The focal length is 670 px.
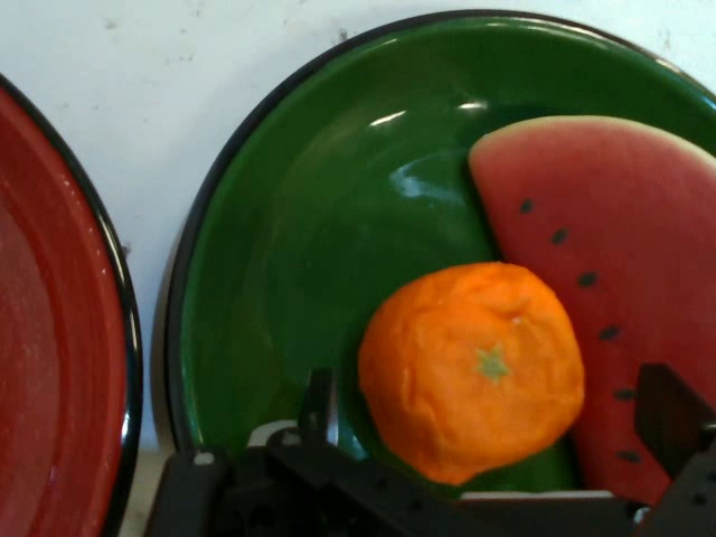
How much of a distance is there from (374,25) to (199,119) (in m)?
0.078

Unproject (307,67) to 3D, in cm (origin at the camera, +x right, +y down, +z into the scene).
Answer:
(-1.7, -6.5, 21.9)

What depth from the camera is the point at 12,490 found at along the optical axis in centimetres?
19.0

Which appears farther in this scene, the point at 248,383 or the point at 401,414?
the point at 248,383

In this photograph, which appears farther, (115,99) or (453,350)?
(115,99)

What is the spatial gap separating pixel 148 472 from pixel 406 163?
134 mm

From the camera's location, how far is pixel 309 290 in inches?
8.87

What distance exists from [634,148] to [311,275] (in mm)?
112

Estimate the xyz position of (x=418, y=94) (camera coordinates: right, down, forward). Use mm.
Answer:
(22, -62, 243)

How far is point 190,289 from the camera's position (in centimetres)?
19.2

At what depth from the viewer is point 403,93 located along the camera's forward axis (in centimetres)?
24.1

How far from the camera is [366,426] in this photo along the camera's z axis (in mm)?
217

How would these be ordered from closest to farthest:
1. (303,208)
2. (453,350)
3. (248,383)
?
(453,350) → (248,383) → (303,208)

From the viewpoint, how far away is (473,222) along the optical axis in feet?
0.802

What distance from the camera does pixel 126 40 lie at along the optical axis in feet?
0.789

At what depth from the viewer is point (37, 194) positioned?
19.1 centimetres

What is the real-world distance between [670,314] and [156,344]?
159mm

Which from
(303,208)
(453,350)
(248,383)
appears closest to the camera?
(453,350)

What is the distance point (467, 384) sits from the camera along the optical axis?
7.00 inches

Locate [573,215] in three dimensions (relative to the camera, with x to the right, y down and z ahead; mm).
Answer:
(71, -17, 224)

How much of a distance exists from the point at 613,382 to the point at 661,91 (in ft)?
0.356

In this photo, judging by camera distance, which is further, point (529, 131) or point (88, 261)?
point (529, 131)

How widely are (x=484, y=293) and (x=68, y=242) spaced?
4.54 inches
